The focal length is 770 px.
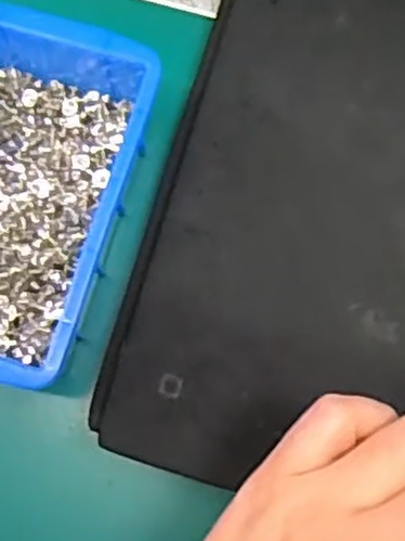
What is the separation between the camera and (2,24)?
32.5 centimetres

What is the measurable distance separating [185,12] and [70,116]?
0.081 meters

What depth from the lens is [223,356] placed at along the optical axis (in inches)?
12.37

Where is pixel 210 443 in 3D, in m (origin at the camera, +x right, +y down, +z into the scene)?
(0.003, 0.068, 0.305)

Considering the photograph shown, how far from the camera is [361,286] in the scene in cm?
32.0

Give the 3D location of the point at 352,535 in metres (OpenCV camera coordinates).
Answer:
(0.042, 0.074, 0.219)

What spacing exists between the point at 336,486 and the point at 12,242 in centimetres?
18.3

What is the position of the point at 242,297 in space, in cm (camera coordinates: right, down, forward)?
(1.6, 1.1, 31.9)

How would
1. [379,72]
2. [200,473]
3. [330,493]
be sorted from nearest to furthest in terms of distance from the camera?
[330,493] → [200,473] → [379,72]

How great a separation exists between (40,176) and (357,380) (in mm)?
165

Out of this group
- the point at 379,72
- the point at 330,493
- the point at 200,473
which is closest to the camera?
the point at 330,493

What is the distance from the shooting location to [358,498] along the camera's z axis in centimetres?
22.6

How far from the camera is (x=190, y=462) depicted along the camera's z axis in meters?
0.303

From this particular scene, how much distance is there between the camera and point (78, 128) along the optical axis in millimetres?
350

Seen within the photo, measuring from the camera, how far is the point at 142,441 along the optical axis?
30.4cm

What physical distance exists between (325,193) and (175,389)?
0.103 m

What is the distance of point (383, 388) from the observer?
308 mm

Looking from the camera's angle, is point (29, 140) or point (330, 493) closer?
point (330, 493)

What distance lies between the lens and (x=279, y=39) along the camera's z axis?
0.341m

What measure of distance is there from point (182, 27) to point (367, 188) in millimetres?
125

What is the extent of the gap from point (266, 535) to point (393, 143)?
6.94 inches

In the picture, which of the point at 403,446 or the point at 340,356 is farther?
the point at 340,356

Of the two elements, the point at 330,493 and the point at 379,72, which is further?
the point at 379,72
